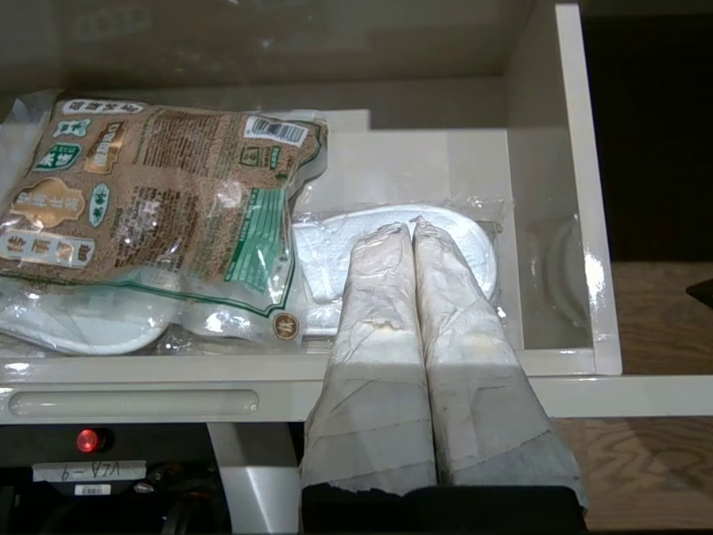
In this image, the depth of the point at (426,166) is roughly 18.4 inches.
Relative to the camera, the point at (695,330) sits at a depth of 31.1 inches.
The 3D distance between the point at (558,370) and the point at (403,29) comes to 11.4 inches.
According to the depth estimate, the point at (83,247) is 16.2 inches from the camera.
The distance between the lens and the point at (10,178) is 17.6 inches.
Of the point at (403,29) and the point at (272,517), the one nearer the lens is the point at (403,29).
